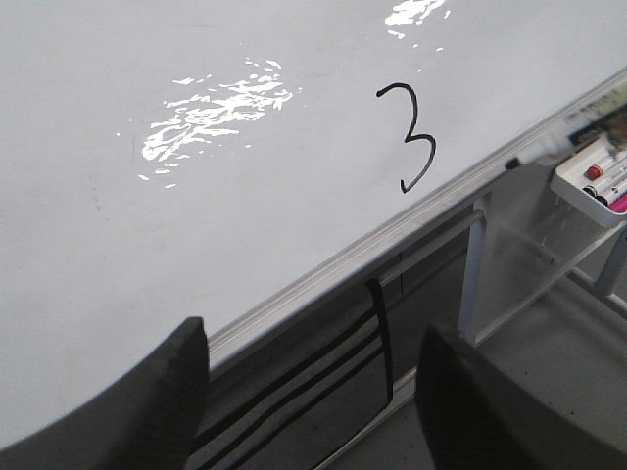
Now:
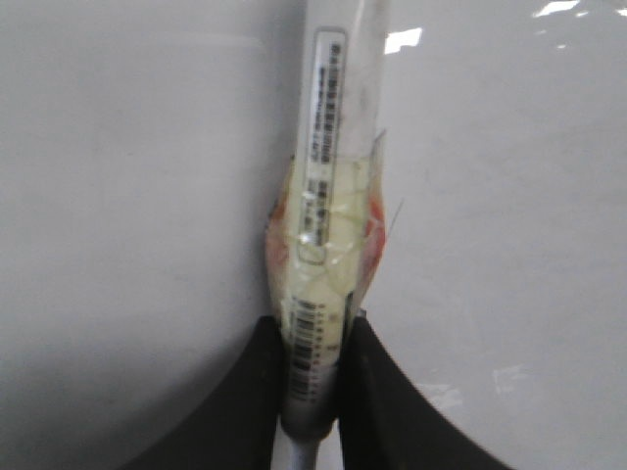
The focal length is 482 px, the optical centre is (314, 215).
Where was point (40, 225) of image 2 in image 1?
out of view
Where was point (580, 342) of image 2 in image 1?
[256, 184]
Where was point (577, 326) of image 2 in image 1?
[251, 177]
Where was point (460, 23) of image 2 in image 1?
[121, 51]
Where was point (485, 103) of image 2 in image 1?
[149, 82]
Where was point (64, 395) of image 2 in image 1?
out of view
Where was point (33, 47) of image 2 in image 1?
out of view
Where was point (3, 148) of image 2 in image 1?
out of view
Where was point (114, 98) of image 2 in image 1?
out of view
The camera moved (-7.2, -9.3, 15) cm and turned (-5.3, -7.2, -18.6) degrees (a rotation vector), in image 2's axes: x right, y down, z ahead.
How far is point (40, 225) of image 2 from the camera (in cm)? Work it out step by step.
Same point in image 1: out of view, so can't triangulate
Estimated depth ~ 11.5 cm
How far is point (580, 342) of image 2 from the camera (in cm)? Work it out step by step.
Same point in image 1: (256, 184)
Lens distortion: small
Without the rotation = (256, 184) rotated by (5.3, 7.2, 18.6) degrees = (336, 133)
Disparity in x = 336 - 580 = -244 px
Pixels from centre = 336 - 314 = 22 px
Depth = (focal length * move right - pixels from centre * move ahead) / disparity = (482 * (-7.2) - 22 * 15) / (-244) = (-3470.4 - 330) / (-244) = -3800.4 / (-244) = 15.6 cm
